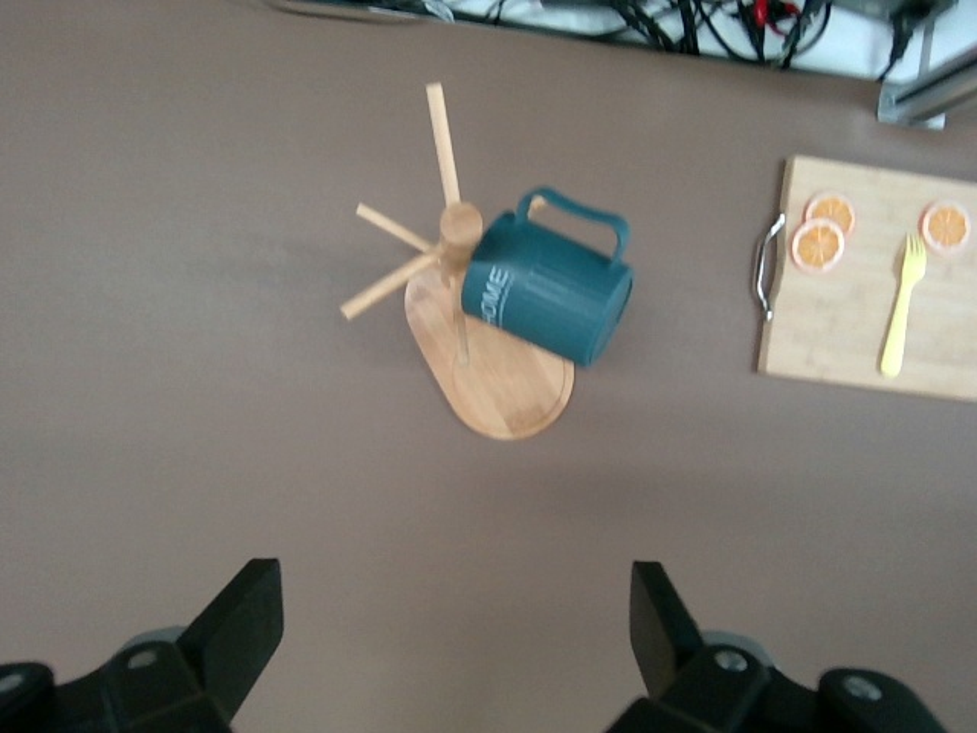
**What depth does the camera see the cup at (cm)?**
37.9 cm

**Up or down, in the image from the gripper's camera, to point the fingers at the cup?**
up

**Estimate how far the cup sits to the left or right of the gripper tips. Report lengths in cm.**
right: 3.9 cm

